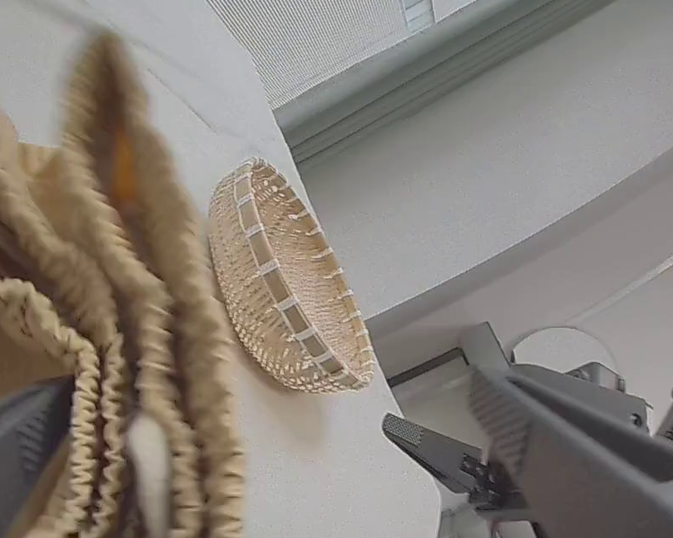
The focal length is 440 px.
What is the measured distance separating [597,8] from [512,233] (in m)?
1.236

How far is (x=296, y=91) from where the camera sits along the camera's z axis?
5.546ft

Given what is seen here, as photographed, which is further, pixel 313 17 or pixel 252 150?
pixel 313 17

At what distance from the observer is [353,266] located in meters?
1.975

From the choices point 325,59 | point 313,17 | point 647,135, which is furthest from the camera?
point 647,135

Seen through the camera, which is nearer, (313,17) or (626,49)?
(313,17)

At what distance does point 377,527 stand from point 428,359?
1921 mm

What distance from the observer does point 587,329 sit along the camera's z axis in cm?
226.9

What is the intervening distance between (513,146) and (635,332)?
1240mm

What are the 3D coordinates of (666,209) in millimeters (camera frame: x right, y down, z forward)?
(1803, -225, 2148)

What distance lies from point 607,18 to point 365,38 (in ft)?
4.324

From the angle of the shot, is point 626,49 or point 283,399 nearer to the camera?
point 283,399

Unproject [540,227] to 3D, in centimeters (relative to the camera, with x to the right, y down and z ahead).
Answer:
(88.4, -14.9, 186.3)

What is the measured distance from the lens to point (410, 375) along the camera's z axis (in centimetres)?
239.0

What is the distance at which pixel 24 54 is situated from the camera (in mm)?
244

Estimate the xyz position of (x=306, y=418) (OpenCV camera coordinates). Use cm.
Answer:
(-2.9, 16.0, 47.5)

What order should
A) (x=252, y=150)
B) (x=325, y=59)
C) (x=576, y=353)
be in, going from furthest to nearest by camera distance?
(x=576, y=353), (x=325, y=59), (x=252, y=150)

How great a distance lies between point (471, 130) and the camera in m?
1.926

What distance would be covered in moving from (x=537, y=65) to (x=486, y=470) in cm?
212.7

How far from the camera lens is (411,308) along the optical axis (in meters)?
2.111

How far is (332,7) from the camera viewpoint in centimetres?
136.5

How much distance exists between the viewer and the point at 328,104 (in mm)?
1644

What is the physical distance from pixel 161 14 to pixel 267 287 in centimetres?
53.8
